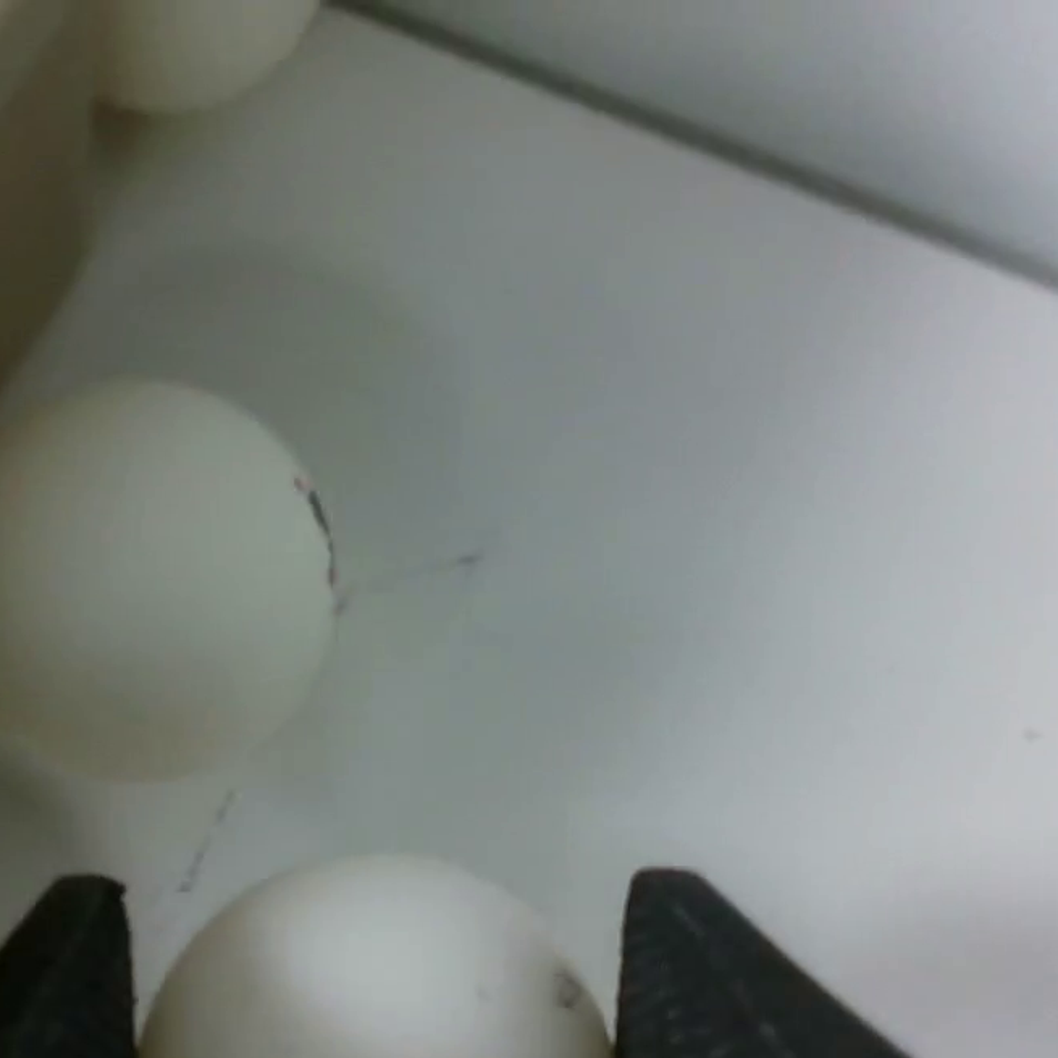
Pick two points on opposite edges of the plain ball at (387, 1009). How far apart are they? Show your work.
Real span: about 3.3 cm
Edges: (152, 1009), (598, 1009)
Span in the image = 598 - 152 = 446 px
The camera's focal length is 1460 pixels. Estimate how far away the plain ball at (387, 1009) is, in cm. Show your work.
Depth = focal length * real span / span in the image = 1460 * 3.3 / 446 = 10.8 cm
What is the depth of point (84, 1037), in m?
0.100
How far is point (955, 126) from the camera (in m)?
0.186
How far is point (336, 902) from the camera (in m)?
0.109
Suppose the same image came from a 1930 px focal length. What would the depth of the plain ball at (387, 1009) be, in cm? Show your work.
Depth = focal length * real span / span in the image = 1930 * 3.3 / 446 = 14.3 cm
